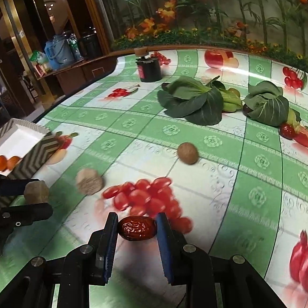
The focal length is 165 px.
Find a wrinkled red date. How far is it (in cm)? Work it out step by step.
Location: (138, 227)
Opposite edges: (137, 215), (137, 241)
Size in the image = 241 - 215 = 26 px
Actual size ≈ 1.8 cm
Distance = focal length * actual size / size in the image = 165 * 1.8 / 26 = 11.4 cm
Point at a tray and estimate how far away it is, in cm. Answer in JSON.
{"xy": [36, 149], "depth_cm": 21.2}
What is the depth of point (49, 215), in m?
0.144
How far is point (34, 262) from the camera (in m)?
0.062
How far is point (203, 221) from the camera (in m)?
0.128
